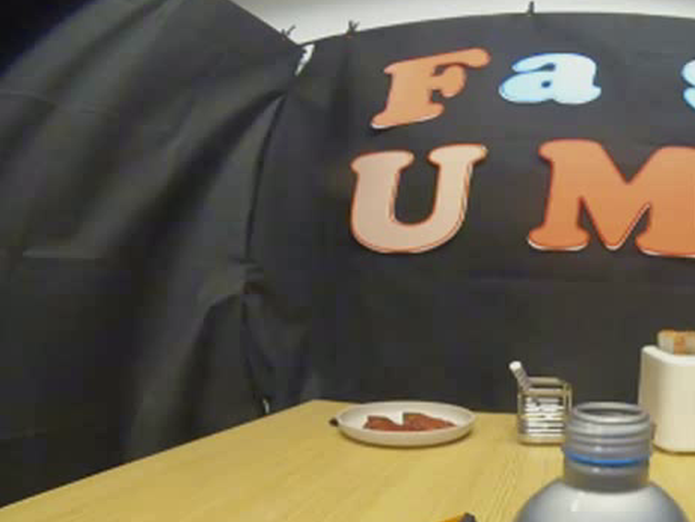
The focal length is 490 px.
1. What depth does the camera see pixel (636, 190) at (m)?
0.881
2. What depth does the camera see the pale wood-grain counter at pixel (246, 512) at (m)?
0.439
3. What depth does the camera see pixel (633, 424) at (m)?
0.131
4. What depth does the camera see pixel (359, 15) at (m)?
1.411
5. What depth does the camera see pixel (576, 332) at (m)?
0.903
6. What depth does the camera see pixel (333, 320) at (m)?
1.184
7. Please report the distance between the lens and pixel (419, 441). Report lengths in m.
0.632
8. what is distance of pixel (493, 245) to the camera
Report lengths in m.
1.012
